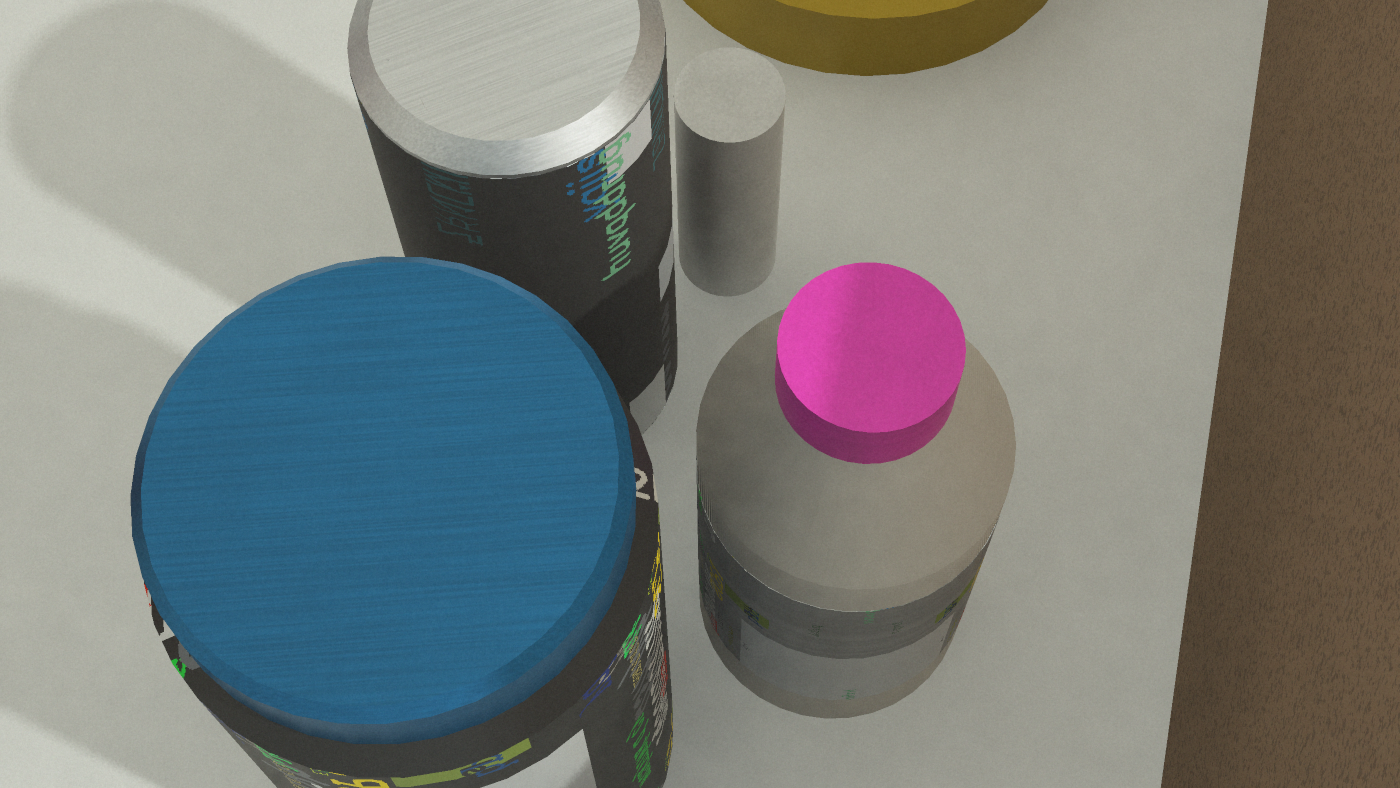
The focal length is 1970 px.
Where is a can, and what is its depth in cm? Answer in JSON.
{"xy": [535, 159], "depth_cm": 31.8}
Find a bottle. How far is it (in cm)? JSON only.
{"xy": [847, 491], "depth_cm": 32.5}
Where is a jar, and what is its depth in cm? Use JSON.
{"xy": [409, 538], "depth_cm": 27.4}
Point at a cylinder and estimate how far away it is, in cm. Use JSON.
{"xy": [728, 168], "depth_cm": 40.2}
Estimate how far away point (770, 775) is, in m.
0.41
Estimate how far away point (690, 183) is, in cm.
41.5
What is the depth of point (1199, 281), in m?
0.46
